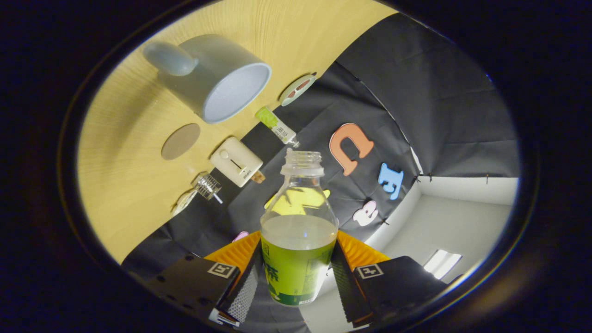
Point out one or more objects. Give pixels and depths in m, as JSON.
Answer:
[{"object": "bottle", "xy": [299, 231], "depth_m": 0.093}]

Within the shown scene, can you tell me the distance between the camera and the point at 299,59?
1.195ft

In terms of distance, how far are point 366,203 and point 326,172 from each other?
486 millimetres

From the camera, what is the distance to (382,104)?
88.8 centimetres

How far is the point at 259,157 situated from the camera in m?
0.778

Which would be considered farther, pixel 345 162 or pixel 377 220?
pixel 377 220

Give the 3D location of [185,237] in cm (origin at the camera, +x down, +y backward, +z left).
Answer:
(53.9, -67.4, 79.0)

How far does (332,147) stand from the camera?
88.3 centimetres

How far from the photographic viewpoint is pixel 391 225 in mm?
1445

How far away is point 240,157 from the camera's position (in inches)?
18.22

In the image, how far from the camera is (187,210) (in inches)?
27.05

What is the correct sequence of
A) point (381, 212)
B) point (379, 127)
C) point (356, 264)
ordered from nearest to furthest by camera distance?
point (356, 264), point (379, 127), point (381, 212)

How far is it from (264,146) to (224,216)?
0.533 m

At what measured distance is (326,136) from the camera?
853mm

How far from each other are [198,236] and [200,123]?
0.888 m

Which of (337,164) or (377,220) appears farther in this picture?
(377,220)

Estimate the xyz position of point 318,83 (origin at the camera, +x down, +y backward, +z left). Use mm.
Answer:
(-593, -754, -110)

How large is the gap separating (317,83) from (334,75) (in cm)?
15.4
